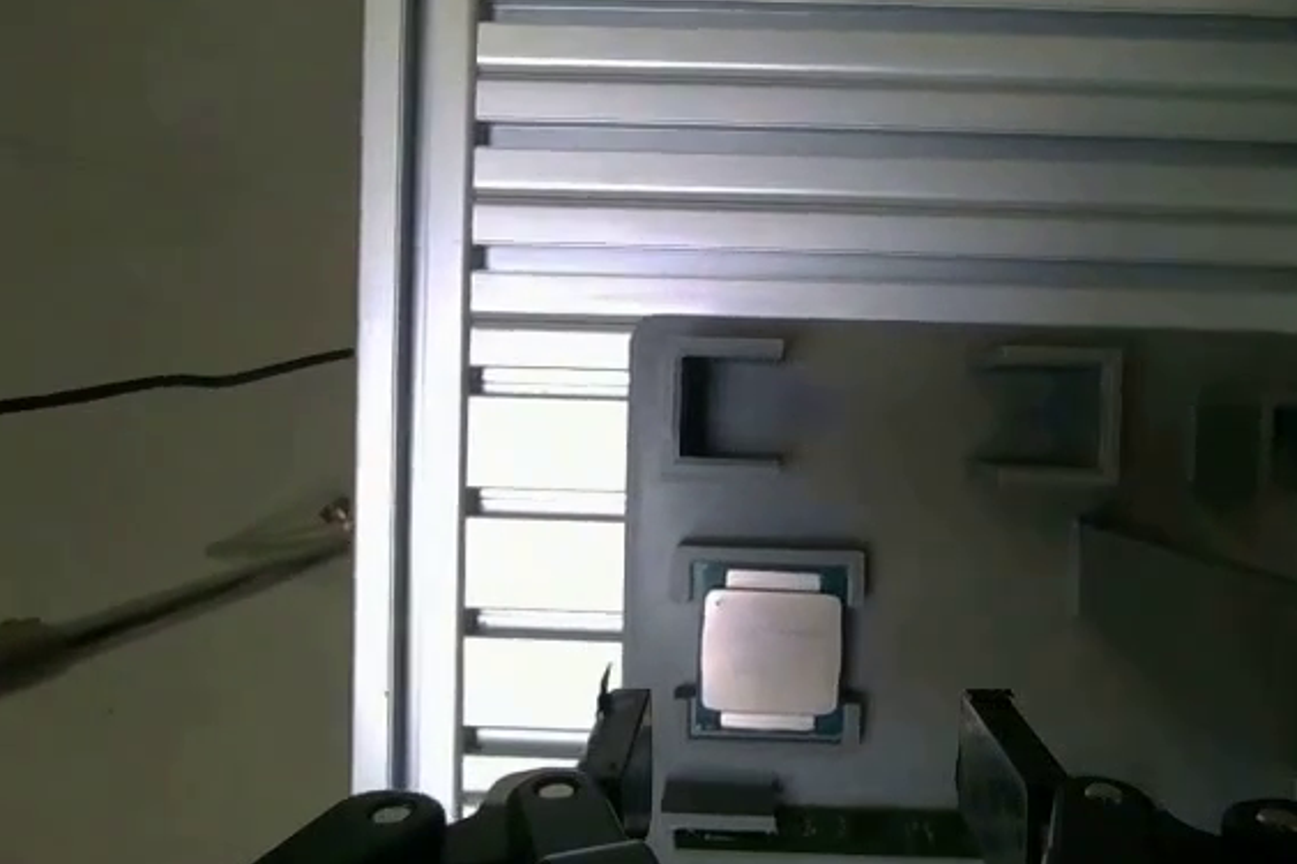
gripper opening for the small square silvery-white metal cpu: 4.2 cm
